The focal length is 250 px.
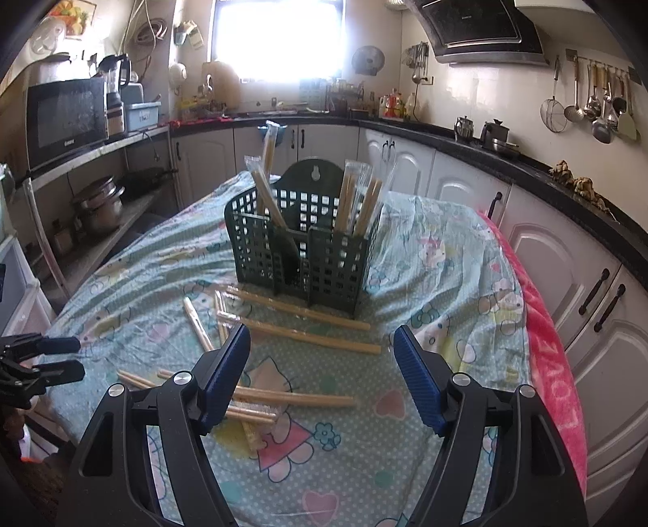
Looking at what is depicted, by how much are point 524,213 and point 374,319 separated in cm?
54.9

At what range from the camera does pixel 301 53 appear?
150.2 cm

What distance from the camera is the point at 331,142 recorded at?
4.882ft

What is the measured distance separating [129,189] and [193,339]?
1401mm

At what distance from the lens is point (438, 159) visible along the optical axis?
81.3cm

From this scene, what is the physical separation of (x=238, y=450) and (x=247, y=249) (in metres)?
0.230

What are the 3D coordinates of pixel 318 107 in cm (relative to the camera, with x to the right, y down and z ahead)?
(-2.4, -131.3, 175.5)

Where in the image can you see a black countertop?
[526, 166]

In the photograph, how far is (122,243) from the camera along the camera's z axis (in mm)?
906

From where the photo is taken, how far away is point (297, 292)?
1.031 ft

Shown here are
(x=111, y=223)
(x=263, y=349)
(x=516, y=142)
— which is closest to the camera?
(x=263, y=349)

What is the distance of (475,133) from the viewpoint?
1.108 m

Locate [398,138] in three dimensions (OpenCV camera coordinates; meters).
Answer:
(0.374, -0.626, 1.064)

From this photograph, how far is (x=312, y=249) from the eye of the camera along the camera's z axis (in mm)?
264

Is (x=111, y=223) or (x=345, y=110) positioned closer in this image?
(x=111, y=223)

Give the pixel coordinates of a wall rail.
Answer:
(600, 64)

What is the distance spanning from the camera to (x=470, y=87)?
1.019 m

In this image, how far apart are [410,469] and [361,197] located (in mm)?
238

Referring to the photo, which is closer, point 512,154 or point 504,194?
point 504,194
